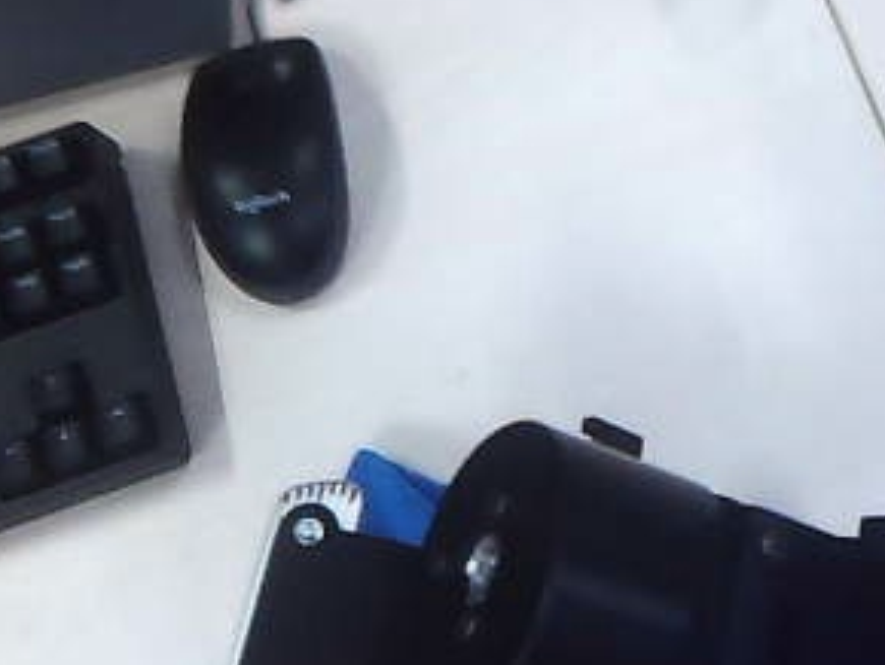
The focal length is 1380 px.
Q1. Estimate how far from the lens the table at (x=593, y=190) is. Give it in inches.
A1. 20.8 in

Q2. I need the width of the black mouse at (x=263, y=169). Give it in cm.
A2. 6.0 cm

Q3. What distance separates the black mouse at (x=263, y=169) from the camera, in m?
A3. 0.512 m

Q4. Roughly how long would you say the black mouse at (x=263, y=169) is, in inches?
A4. 4.1 in

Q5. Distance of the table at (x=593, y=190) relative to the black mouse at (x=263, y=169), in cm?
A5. 12.5 cm

